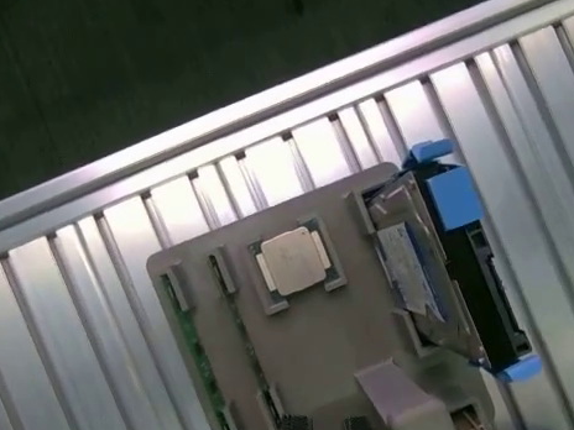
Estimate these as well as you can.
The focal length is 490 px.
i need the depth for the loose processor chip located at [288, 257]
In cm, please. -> Close to 35.7 cm.
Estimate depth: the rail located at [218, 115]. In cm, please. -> Close to 39.2 cm.
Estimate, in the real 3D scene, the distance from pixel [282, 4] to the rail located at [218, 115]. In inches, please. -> Best guess: 39.8 in.
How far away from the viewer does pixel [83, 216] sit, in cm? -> 38.4 cm from the camera.
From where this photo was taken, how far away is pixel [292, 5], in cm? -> Roughly 129.1 cm.
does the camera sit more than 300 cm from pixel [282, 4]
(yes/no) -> No
